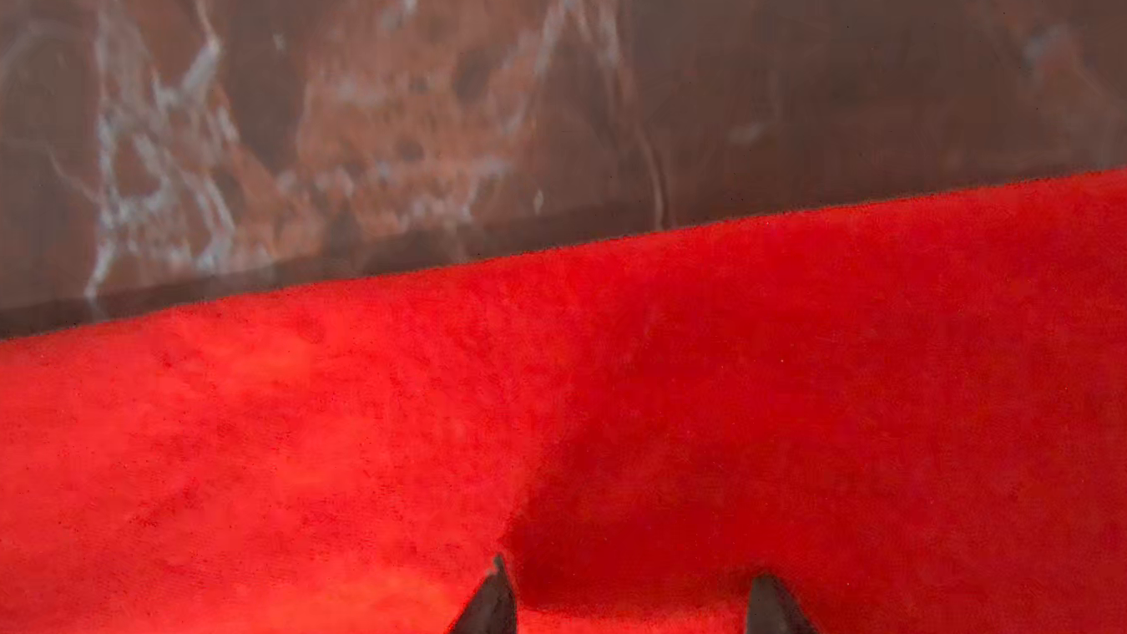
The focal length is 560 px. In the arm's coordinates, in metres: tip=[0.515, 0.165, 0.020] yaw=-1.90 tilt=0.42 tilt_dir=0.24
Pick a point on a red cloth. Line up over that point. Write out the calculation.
Red cloth: pixel (1063, 420)
Spot straight below the gripper: (625, 583)
Gap right in the picture ≈ 0.066 m
Gap up in the picture ≈ 0.032 m
Picture right, in the arm's axes = (cos(yaw), sin(yaw)) = (cos(-1.90), sin(-1.90)) = (-0.323, -0.946)
Picture up, in the arm's axes = (-sin(yaw), cos(yaw)) = (0.946, -0.323)
Move = gap right × picture right + gap up × picture up = 0.066 × (-0.323, -0.946) + 0.032 × (0.946, -0.323) = (0.009, -0.073) m
Goal = tip + move = (0.515, 0.165) + (0.009, -0.073) = (0.524, 0.092) m
Length of the move = √(0.009² + (-0.073)²) = 0.074 m
Lined up to begin with (within 0.02 m)? 0.074 ≥ 0.02, so no
